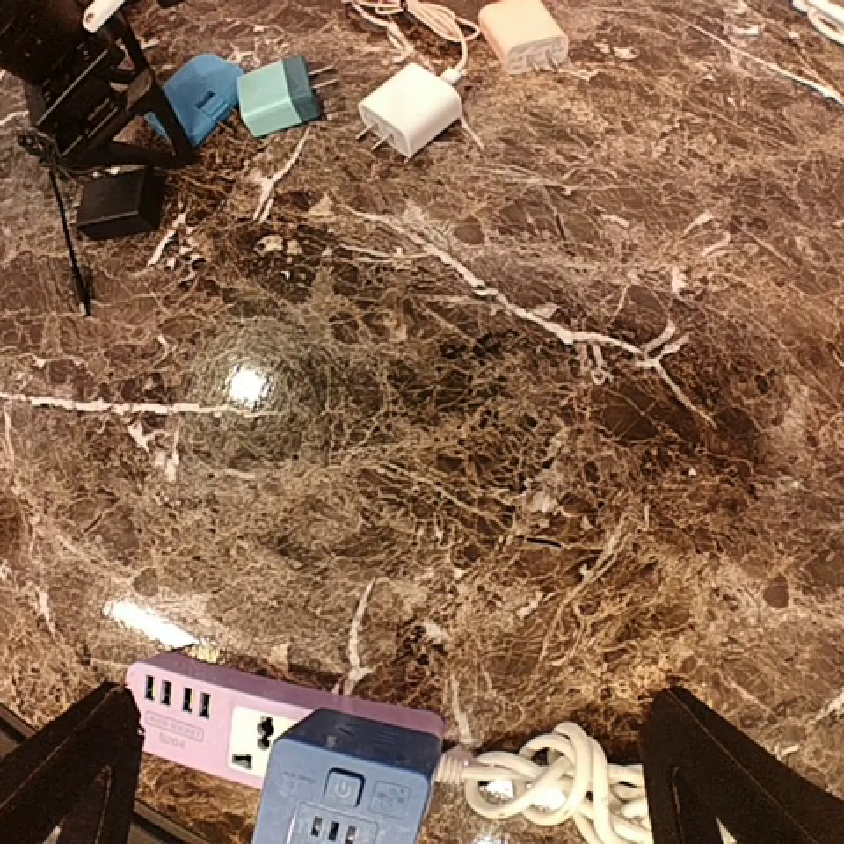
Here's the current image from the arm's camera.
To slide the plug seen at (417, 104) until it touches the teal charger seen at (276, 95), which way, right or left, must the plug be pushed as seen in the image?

Left

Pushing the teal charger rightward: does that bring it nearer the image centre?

Yes

